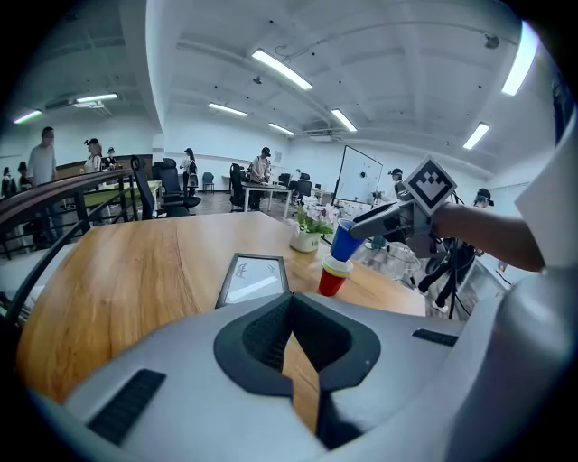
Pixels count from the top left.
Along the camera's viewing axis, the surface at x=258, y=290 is 0.3 metres out.
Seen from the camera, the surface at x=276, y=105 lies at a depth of 3.7 metres.
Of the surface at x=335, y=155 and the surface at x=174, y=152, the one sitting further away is the surface at x=335, y=155.
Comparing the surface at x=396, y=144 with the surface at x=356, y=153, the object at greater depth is the surface at x=396, y=144.
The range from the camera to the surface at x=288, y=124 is 5.1 metres.
